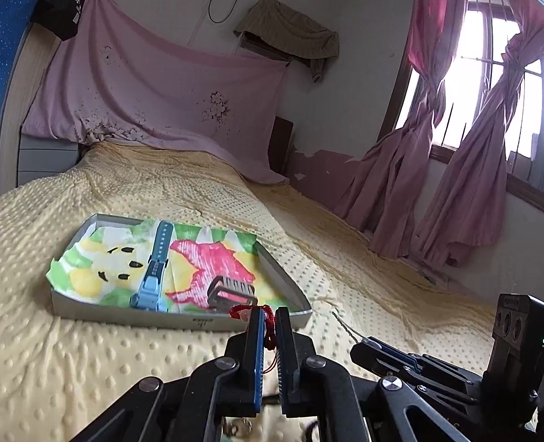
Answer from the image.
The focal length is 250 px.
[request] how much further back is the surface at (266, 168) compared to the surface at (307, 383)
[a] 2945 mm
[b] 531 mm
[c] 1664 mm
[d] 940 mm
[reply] c
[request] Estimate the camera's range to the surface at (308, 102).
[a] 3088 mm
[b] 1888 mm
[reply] b
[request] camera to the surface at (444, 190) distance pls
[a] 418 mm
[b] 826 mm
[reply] b
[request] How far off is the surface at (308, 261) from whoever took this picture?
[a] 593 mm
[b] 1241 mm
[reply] a
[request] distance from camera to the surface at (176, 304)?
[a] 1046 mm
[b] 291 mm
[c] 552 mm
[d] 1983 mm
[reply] b
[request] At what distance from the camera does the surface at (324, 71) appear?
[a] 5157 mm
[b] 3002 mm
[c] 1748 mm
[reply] c
